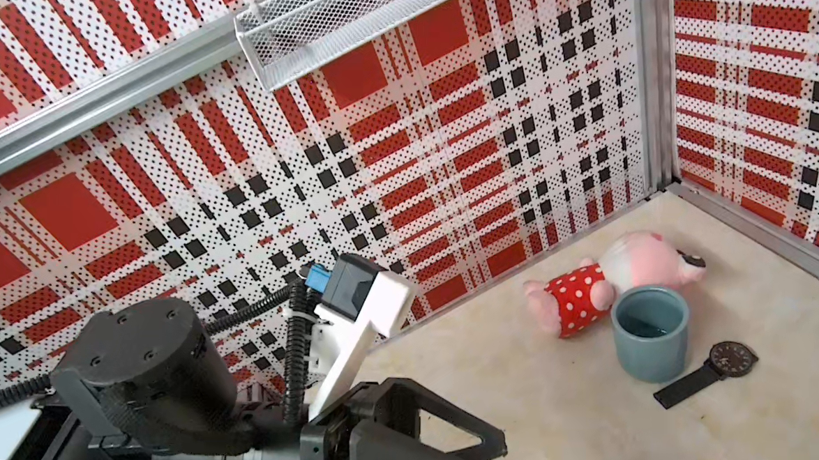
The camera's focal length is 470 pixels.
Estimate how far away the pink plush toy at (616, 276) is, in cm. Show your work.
Real span ≈ 17.8 cm
Edge pixels: (532, 314), (677, 250)
Apparent span = √((677 - 532)² + (314 - 250)²) = 158 px
Depth = focal length · real span / apparent span = 470 · 17.8 / 158 = 52.9 cm
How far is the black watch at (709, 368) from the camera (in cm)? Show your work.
Real span ≈ 10.6 cm
Edge pixels: (658, 391), (751, 350)
Apparent span = √((751 - 658)² + (391 - 350)²) = 102 px
Depth = focal length · real span / apparent span = 470 · 10.6 / 102 = 48.8 cm
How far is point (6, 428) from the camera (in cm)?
28.7
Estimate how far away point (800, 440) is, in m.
0.435
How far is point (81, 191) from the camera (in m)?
0.534
